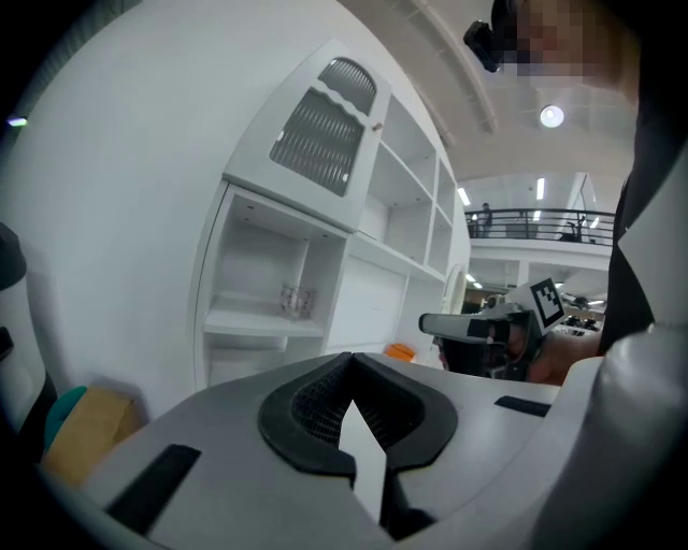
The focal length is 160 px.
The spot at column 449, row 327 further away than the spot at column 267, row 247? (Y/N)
N.
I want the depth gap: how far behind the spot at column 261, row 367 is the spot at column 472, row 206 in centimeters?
About 338.7 centimeters.
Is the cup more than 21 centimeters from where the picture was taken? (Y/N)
Y.
